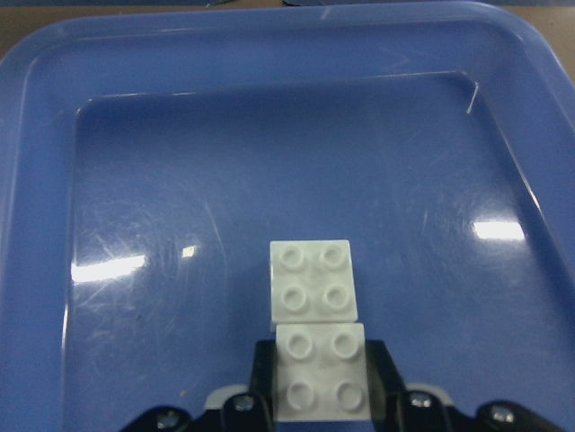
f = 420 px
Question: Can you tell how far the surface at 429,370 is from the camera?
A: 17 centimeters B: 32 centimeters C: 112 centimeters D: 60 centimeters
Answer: A

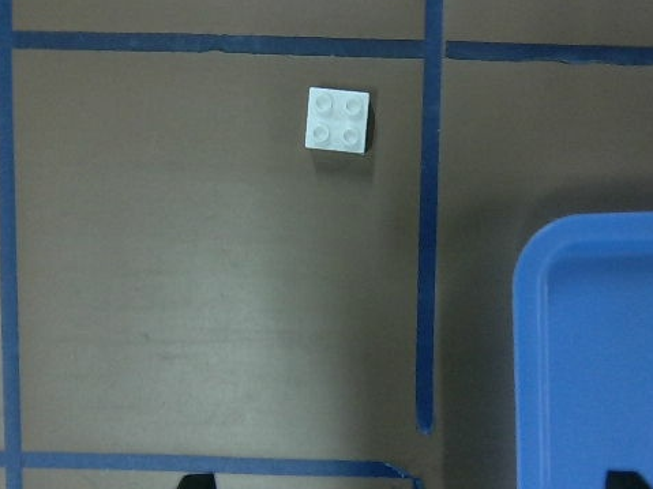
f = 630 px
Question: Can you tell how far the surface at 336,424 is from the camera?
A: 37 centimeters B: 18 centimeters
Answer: A

